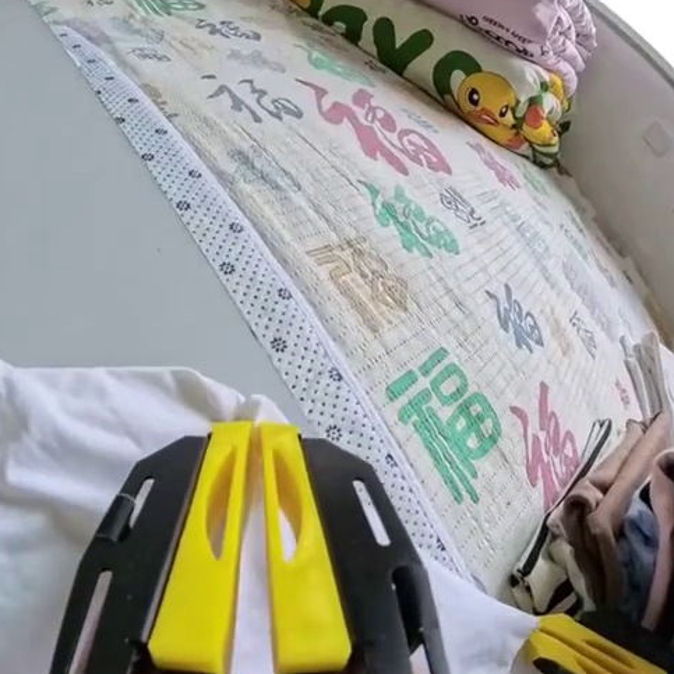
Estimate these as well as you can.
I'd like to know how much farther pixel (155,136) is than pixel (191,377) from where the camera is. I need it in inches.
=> 4.6 in
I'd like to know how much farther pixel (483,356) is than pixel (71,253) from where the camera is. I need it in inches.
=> 6.0 in
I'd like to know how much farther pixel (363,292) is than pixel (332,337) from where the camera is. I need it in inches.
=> 1.7 in
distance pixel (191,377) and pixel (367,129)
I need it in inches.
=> 18.6 in
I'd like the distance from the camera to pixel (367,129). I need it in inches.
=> 20.6 in
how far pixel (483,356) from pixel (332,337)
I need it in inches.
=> 6.5 in
